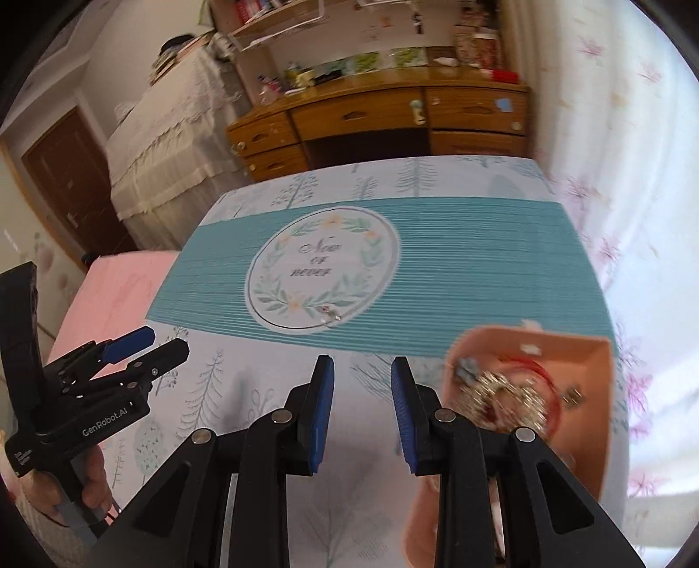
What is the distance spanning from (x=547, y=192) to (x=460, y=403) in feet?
1.100

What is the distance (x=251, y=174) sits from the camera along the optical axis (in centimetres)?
111.7

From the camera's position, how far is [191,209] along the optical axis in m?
1.237

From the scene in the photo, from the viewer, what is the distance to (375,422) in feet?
0.663

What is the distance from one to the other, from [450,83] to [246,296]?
0.827m

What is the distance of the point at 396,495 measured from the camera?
16.3 cm

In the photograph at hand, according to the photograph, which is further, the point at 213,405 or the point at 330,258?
the point at 330,258

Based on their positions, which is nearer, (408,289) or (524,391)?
(524,391)

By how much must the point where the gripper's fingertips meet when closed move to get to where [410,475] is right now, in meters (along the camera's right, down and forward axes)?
(0.036, 0.096, 0.041)

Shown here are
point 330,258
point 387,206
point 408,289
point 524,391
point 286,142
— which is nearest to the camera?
point 524,391

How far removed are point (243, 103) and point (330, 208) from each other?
1183 mm

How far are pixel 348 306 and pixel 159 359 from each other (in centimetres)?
18.6

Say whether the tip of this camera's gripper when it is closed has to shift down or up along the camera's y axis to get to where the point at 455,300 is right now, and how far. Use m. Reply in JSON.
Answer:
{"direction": "up", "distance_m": 0.036}

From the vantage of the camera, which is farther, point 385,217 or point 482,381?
point 385,217

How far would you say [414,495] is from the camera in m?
0.160

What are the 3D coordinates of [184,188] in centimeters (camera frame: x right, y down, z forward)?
(-92.9, -59.3, 109.6)

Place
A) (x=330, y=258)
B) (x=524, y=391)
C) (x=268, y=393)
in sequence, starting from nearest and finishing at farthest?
1. (x=524, y=391)
2. (x=268, y=393)
3. (x=330, y=258)

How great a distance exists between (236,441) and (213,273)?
37.1 cm

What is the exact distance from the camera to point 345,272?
0.302 meters

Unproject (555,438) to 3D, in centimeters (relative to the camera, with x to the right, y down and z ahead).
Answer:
(15.4, 10.9, 14.9)

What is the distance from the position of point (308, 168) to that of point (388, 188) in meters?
0.794

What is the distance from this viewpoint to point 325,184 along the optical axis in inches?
17.17

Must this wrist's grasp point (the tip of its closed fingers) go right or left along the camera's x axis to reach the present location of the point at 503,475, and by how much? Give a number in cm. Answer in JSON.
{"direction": "right", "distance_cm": 4.3}

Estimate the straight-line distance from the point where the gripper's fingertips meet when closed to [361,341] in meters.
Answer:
0.118

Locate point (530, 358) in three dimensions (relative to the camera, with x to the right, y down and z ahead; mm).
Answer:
(140, 47, 186)

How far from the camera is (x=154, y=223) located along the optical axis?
1.393m

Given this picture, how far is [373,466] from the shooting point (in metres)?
0.181
